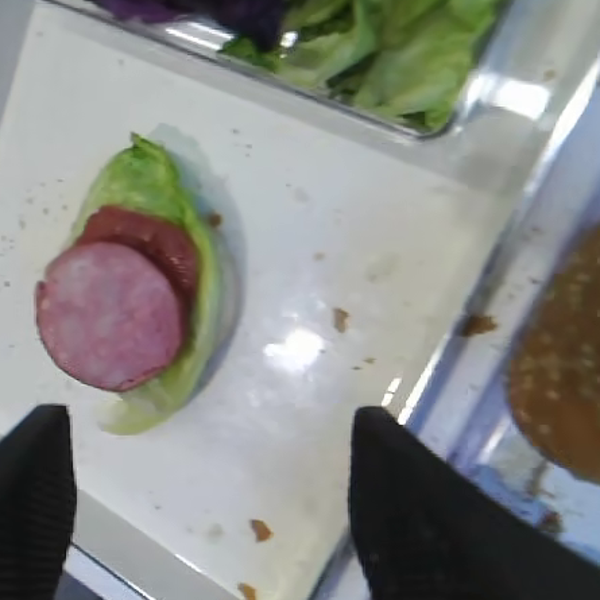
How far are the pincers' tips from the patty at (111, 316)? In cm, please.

15.4cm.

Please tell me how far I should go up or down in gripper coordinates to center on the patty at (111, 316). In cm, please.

Down 4.7cm.

